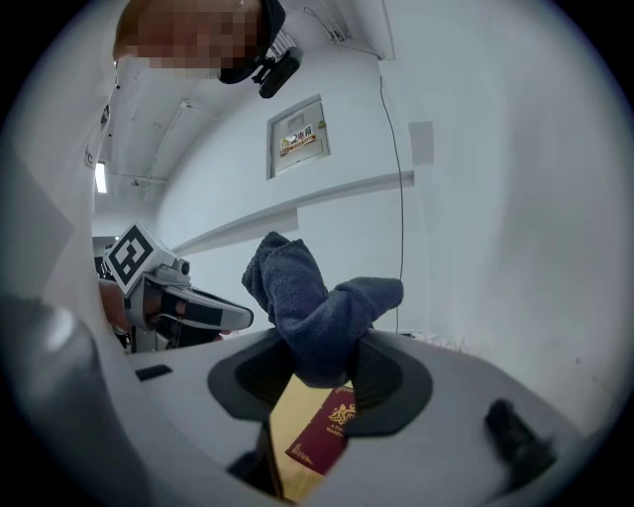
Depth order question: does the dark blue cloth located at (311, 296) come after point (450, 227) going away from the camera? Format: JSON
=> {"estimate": false}
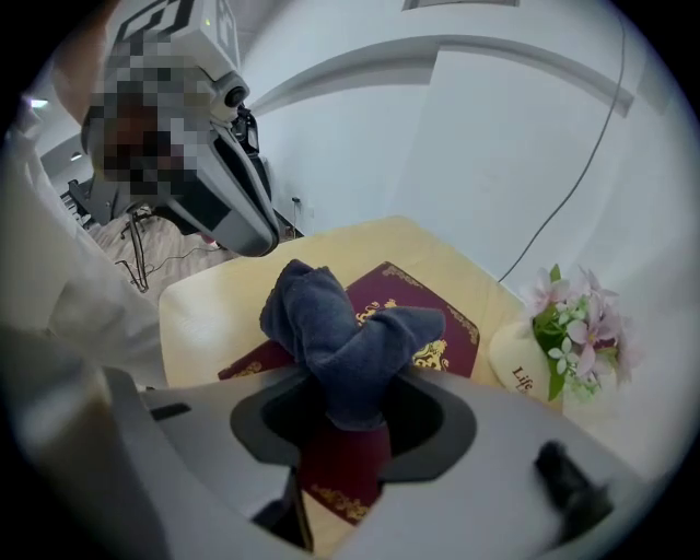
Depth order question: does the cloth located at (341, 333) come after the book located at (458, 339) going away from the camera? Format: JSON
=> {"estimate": false}
